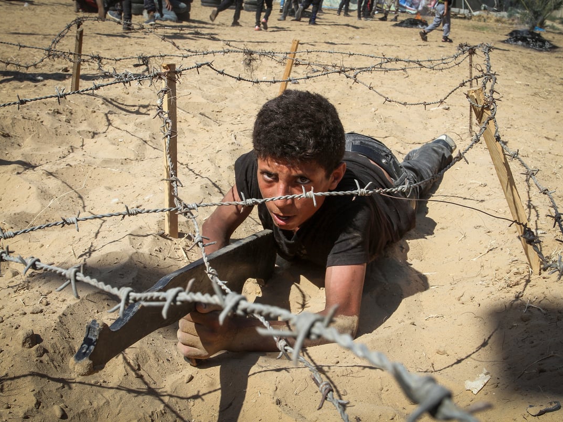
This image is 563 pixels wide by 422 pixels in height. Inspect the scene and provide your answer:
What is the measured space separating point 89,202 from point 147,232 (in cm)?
72

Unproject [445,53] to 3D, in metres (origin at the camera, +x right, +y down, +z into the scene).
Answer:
(3.59, -3.46, 9.53)

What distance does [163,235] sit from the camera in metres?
3.03

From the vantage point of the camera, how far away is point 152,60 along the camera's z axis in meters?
6.82

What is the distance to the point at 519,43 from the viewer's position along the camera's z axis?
11793mm

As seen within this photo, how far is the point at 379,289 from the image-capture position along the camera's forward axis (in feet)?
8.92

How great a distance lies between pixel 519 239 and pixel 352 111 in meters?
2.94

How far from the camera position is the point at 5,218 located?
304 centimetres

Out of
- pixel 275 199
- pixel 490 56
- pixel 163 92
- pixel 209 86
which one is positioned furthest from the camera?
pixel 490 56

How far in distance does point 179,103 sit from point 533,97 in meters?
4.94

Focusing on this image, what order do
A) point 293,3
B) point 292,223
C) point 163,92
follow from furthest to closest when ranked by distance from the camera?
point 293,3 → point 163,92 → point 292,223

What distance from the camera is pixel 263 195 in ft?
6.72

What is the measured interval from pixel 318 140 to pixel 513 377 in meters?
1.31

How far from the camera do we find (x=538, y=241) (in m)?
2.60

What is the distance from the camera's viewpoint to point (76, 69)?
4.97 meters

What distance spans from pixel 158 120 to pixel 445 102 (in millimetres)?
3659

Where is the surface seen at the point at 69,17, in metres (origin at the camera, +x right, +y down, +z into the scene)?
(-4.98, -4.55, 10.35)

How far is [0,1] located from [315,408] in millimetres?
13467

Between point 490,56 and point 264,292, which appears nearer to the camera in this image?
point 264,292

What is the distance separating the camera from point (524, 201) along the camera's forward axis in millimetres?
3325

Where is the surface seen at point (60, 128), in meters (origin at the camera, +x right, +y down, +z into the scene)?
(-2.15, -0.80, 4.28)

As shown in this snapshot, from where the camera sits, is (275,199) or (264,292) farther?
(264,292)

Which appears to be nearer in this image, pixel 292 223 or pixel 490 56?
pixel 292 223
